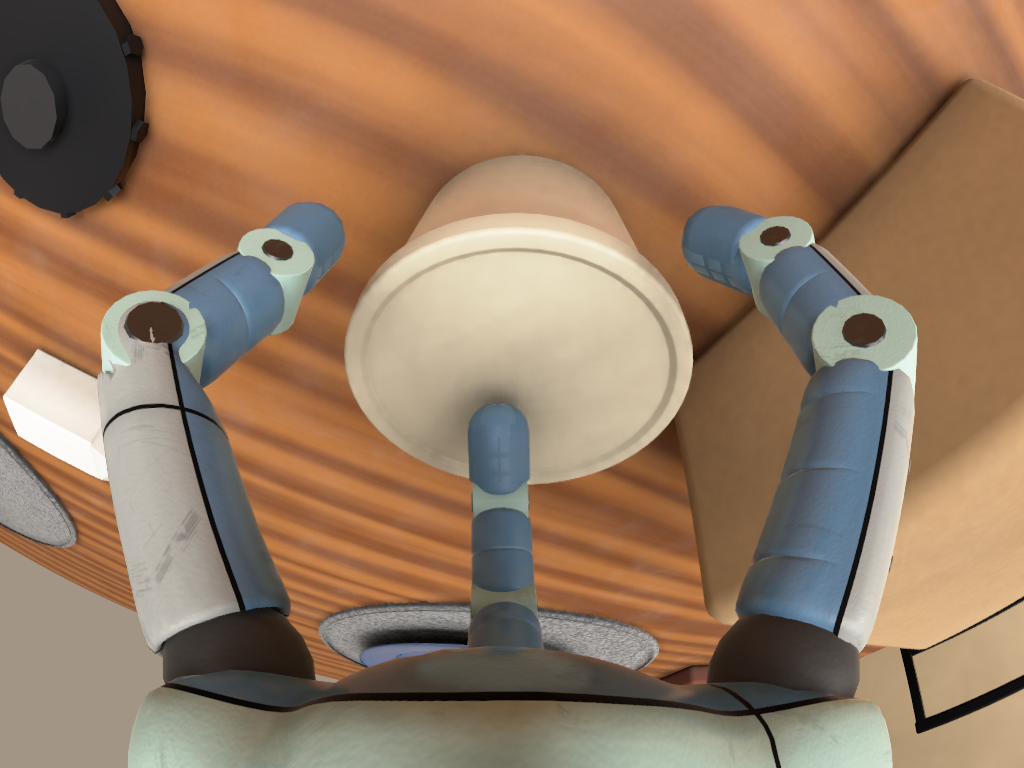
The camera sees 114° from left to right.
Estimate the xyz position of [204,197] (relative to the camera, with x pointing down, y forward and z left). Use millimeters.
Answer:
(-82, 188, 135)

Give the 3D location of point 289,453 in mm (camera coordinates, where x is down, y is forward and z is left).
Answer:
(46, 318, 147)

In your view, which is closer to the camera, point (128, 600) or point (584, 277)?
point (584, 277)

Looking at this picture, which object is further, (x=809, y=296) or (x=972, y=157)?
(x=972, y=157)

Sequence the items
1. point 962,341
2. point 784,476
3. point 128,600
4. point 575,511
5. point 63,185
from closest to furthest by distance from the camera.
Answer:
1. point 784,476
2. point 962,341
3. point 63,185
4. point 575,511
5. point 128,600

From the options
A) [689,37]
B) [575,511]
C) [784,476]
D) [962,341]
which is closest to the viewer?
[784,476]

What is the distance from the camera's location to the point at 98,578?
2.068ft

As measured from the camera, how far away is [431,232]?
0.124m

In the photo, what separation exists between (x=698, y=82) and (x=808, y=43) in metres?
0.047

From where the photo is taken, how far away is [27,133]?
136 mm

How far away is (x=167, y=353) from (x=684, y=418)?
0.696 ft

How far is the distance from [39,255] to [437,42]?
25.6cm

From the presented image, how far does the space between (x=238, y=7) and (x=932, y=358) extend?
0.857 ft

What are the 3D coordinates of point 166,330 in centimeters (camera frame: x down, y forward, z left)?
(-0.8, 6.4, 5.1)

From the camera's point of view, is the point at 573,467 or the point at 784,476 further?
the point at 573,467

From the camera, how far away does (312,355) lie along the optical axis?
254 millimetres

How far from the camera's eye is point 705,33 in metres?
0.139

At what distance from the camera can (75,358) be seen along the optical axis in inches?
10.25

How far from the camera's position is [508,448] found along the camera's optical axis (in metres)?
0.144

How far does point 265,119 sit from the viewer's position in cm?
16.5

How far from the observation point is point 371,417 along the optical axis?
6.44 inches

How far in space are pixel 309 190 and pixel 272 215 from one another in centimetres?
2.2

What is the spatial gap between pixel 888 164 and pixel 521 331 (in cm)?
17.7
